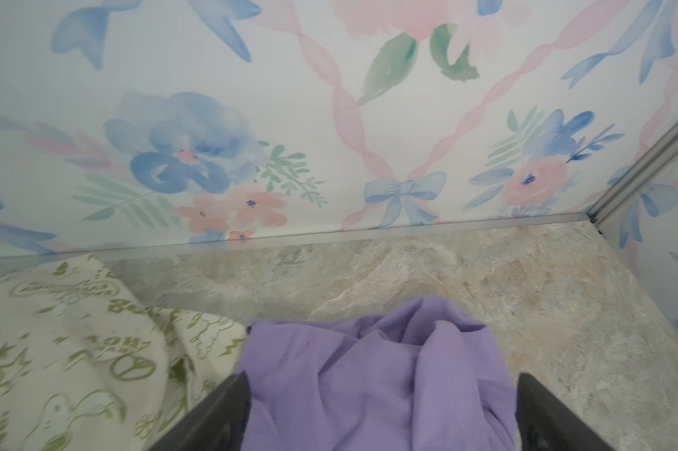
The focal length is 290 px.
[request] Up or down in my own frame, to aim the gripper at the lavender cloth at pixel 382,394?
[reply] Down
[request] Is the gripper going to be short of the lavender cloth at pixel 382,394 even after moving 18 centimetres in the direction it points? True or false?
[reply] False
